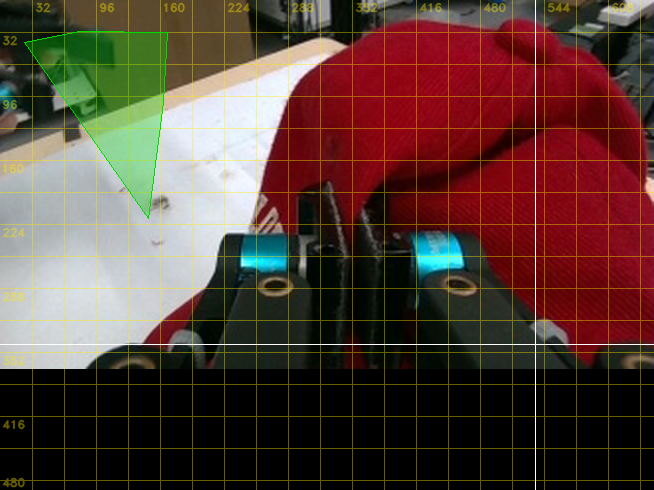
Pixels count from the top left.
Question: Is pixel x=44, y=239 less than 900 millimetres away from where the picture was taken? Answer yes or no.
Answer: Yes.

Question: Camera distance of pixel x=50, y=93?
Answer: ~253 millimetres.

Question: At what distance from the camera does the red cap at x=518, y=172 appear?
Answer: ~96 millimetres.

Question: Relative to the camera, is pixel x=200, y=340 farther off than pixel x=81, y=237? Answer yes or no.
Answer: No.

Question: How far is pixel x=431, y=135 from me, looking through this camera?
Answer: ~92 millimetres.

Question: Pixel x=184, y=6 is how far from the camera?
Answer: ~1835 millimetres.

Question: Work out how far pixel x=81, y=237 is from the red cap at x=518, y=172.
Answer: ~400 millimetres.

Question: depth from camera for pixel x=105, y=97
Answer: ~1826 millimetres.

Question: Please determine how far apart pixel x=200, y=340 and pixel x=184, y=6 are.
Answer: ~2029 millimetres.

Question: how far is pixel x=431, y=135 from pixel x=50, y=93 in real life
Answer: ~254 millimetres.

